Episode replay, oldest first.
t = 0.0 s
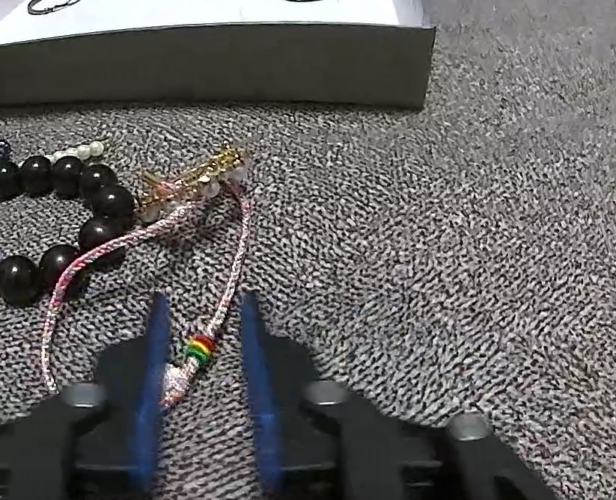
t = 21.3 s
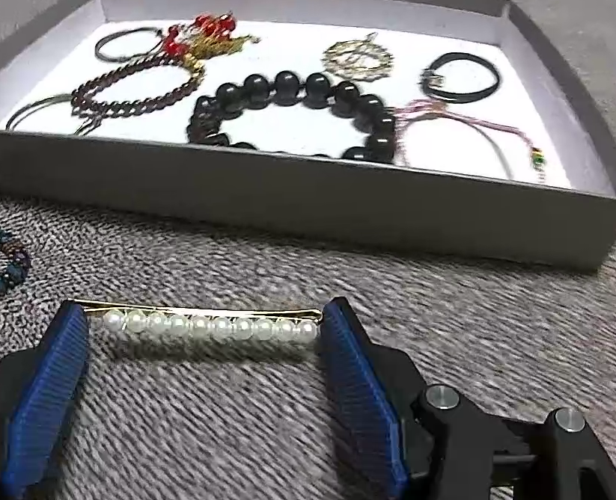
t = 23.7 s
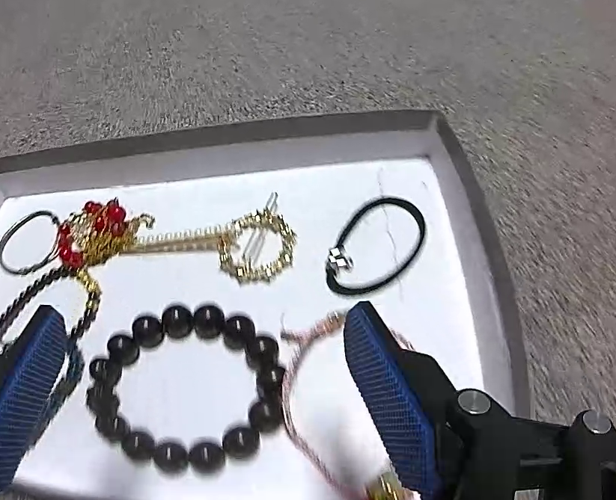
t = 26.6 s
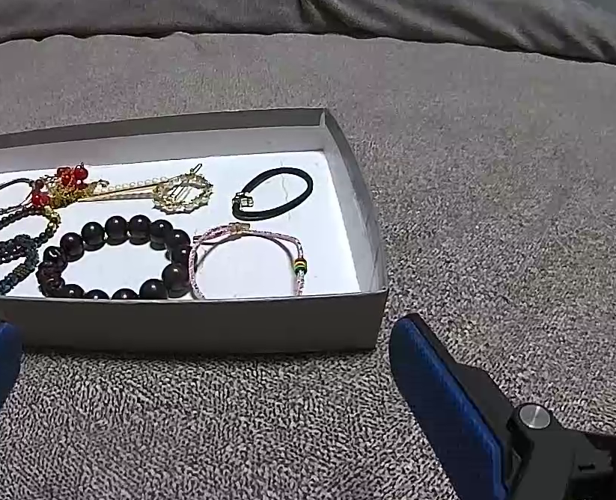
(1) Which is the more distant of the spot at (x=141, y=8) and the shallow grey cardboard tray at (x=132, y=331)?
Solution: The spot at (x=141, y=8)
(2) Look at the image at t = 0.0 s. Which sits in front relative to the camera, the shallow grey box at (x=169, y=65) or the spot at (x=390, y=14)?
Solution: The shallow grey box at (x=169, y=65)
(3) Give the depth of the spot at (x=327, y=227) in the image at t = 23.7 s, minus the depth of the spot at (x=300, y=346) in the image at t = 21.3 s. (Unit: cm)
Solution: 10.9 cm
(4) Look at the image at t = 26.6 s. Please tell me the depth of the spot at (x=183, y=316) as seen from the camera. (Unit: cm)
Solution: 18.3 cm
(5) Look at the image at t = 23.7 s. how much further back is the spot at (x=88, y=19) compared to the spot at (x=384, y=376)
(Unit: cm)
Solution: 31.4 cm
